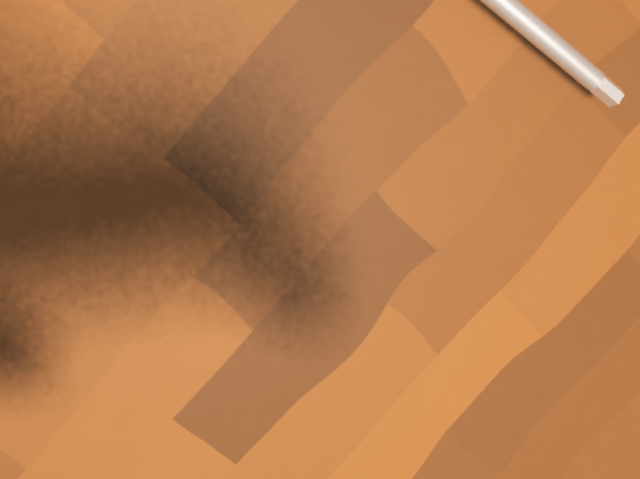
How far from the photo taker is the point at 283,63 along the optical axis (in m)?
0.199

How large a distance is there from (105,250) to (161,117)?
0.038 meters

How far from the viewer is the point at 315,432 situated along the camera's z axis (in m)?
0.238

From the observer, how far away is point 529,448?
0.270 meters

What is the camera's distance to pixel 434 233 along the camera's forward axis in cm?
22.9

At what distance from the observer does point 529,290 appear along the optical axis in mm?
247

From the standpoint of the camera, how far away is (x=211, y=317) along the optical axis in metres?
0.214

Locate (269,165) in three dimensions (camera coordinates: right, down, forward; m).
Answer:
(-0.014, -0.020, 0.206)

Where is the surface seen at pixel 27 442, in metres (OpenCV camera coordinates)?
(-0.082, 0.057, 0.208)

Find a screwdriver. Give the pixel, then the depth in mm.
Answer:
(504, 7), 201 mm

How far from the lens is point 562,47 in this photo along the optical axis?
20.9 centimetres

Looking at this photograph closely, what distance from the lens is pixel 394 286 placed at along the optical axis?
230 millimetres
